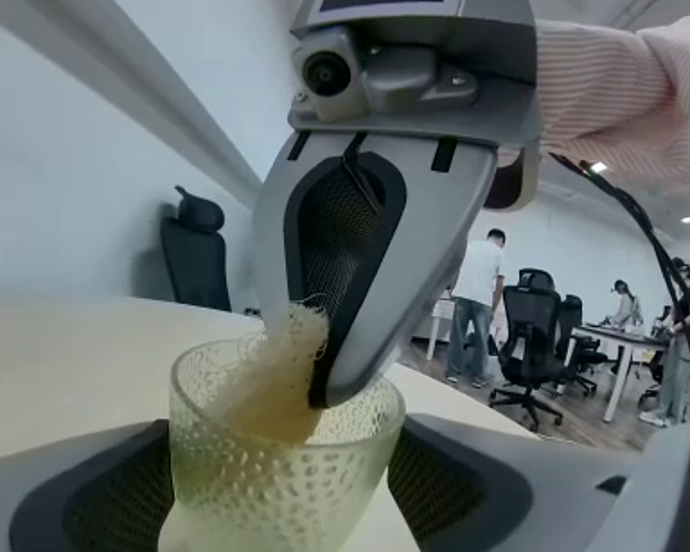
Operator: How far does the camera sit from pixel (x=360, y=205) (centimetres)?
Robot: Roughly 13.6 cm from the viewpoint.
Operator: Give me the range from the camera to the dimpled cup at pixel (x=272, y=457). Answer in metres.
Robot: Somewhere near 0.050 m.
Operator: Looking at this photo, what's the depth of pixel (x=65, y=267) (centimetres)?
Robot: Its depth is about 50.0 cm.
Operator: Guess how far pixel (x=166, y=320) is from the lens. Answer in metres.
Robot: Around 0.423 m.
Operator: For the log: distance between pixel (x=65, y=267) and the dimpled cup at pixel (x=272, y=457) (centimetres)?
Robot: Just about 86.7 cm.
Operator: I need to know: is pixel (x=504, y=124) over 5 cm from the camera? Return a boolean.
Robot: True
